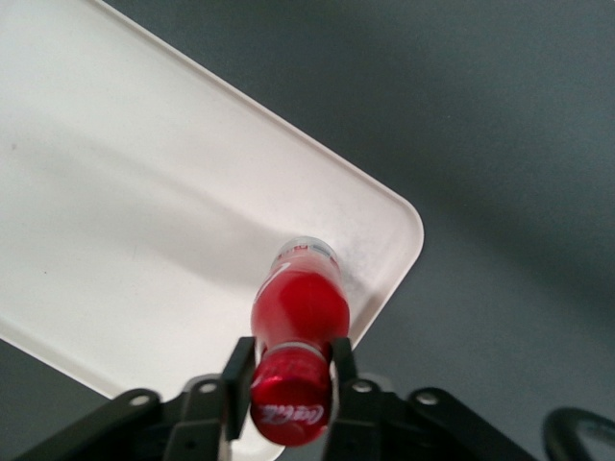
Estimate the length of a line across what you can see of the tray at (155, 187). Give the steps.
True size ≈ 27.2 cm
Edges: (54, 366), (235, 89)
Size in the image = √((235 - 54)² + (366 - 89)²) = 331 px
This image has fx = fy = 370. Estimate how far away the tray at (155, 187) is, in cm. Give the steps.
Depth = focal length · true size / size in the image = 370 · 27.2 / 331 = 30.4 cm
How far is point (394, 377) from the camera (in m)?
0.315
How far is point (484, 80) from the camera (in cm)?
28.3
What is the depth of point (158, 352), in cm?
30.6
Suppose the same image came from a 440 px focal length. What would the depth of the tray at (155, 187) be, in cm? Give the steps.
Depth = focal length · true size / size in the image = 440 · 27.2 / 331 = 36.2 cm
